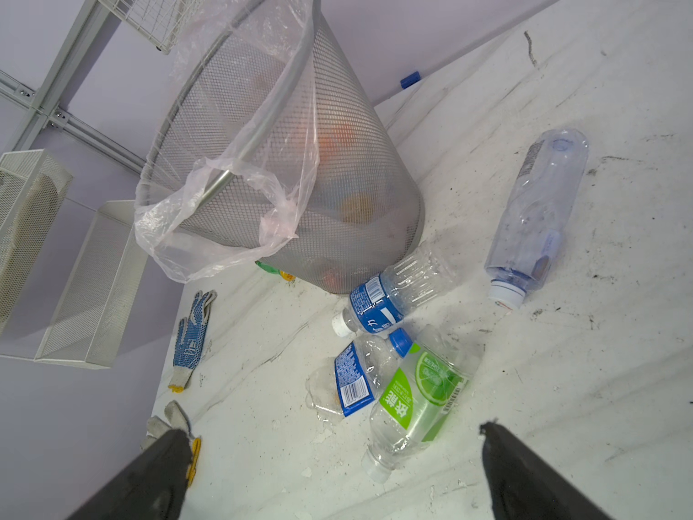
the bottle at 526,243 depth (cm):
30
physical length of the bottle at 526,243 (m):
0.19
